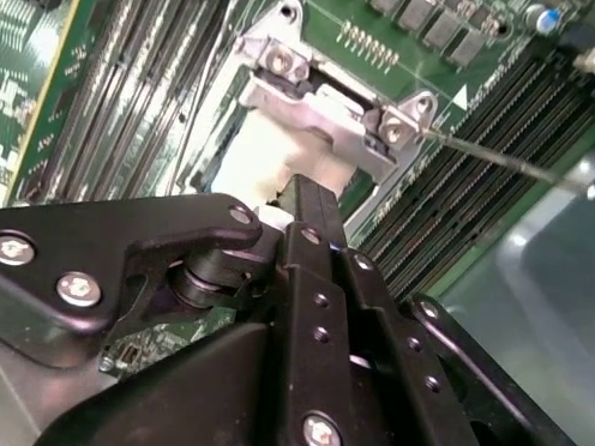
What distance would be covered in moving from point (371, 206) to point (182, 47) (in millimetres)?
90

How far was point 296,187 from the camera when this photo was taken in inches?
6.01

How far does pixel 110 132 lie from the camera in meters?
0.17

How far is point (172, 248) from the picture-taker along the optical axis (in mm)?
94

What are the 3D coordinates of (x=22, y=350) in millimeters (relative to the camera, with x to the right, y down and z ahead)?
(-39, 18, 64)

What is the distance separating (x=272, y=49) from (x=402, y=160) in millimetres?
61

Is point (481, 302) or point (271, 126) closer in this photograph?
point (271, 126)

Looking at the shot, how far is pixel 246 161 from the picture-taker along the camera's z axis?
169 mm

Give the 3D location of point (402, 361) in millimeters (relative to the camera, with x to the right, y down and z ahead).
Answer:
(19, 25, 86)

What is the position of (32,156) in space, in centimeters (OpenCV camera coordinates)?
(-8.4, -2.1, 14.7)

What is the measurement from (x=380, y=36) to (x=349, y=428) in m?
0.13

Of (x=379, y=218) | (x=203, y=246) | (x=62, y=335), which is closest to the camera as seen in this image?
(x=62, y=335)

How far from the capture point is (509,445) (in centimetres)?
9.5

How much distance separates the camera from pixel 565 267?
171 mm

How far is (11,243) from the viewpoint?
68mm

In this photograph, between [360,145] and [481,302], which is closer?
[360,145]

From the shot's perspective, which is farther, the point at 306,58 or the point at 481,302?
the point at 481,302

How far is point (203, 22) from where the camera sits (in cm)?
15.1

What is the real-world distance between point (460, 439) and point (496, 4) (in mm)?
135

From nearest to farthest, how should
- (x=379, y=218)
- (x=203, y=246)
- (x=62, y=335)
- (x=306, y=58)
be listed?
1. (x=62, y=335)
2. (x=203, y=246)
3. (x=306, y=58)
4. (x=379, y=218)

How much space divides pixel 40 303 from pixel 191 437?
0.03m

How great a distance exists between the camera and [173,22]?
0.492 feet

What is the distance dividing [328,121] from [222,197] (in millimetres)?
56
